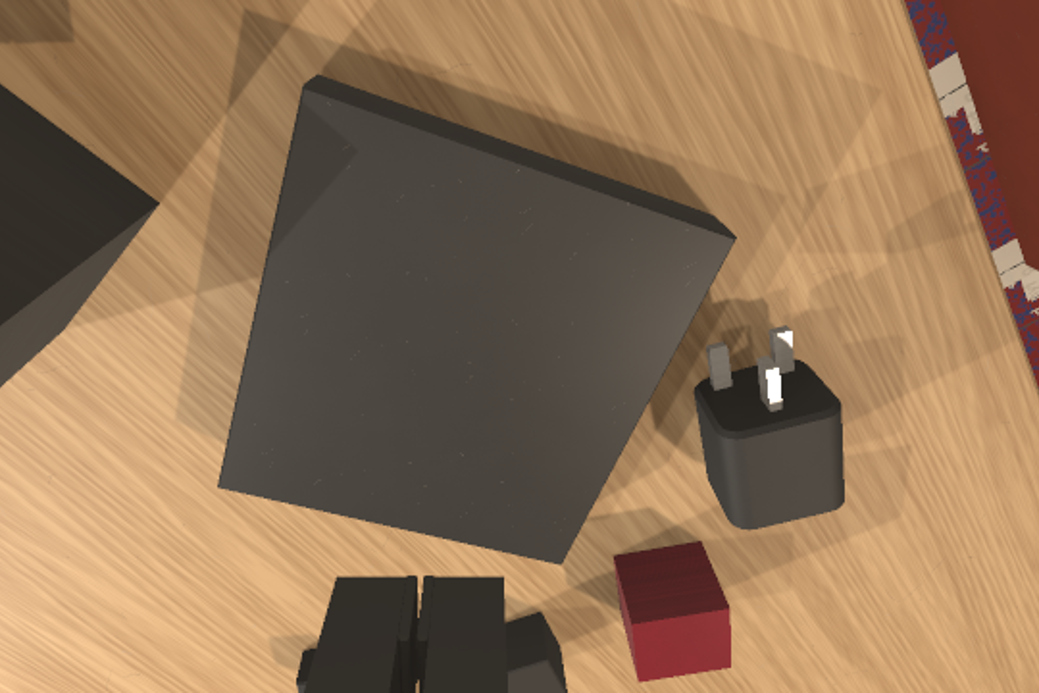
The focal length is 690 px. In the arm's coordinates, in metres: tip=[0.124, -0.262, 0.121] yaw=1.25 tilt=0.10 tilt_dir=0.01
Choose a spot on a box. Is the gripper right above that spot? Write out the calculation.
Box: at (455, 328)
Where the gripper would land: (437, 348)
Offset right in the image ≈ 0.005 m
Offset up in the image ≈ 0.007 m
Image right, in the arm's axes = (cos(yaw), sin(yaw)) = (cos(1.25), sin(1.25)) = (0.315, 0.949)
Image up, in the arm's axes = (-sin(yaw), cos(yaw)) = (-0.949, 0.315)
Move = offset right * image right + offset up * image up = 0.005 * (0.315, 0.949) + 0.007 * (-0.949, 0.315) = (-0.005, 0.007) m
Goal = tip + move = (0.124, -0.262) + (-0.005, 0.007) = (0.119, -0.255) m
Distance to move = sqrt((-0.005)^2 + 0.007^2) = 0.009 m
Lined up (within 0.02 m)? 0.009 < 0.02, so yes
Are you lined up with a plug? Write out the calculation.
Plug: at (770, 437)
Where the gripper would land: (437, 348)
Offset right in the image ≈ 0.107 m
Offset up in the image ≈ -0.026 m
Image right, in the arm's axes = (cos(yaw), sin(yaw)) = (cos(1.25), sin(1.25)) = (0.315, 0.949)
Image up, in the arm's axes = (-sin(yaw), cos(yaw)) = (-0.949, 0.315)
Move = offset right * image right + offset up * image up = 0.107 * (0.315, 0.949) + (-0.026) * (-0.949, 0.315) = (0.058, 0.093) m
Goal = tip + move = (0.124, -0.262) + (0.058, 0.093) = (0.182, -0.169) m
Distance to move = sqrt(0.058^2 + 0.093^2) = 0.110 m
Lined up (within 0.02 m)? 0.110 >= 0.02, so no
